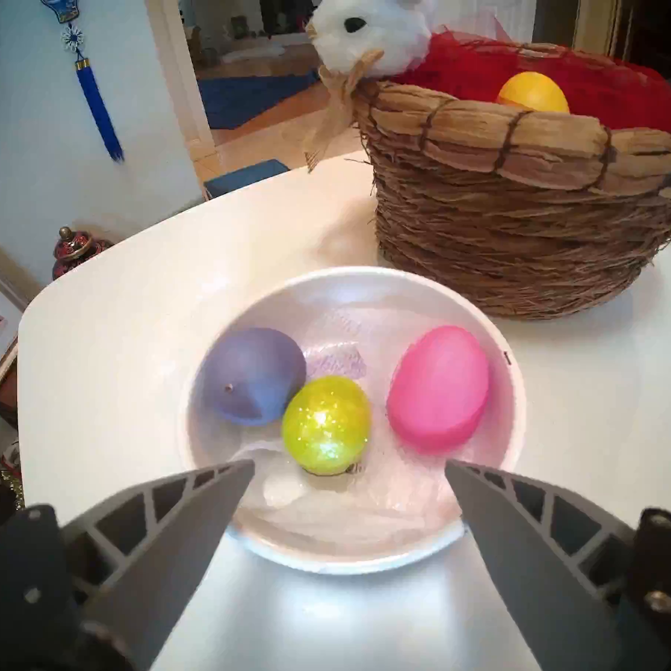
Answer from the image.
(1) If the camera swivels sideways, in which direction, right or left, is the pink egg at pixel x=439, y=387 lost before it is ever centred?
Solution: left
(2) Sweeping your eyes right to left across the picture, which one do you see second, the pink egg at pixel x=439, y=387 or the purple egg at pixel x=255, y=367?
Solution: the purple egg
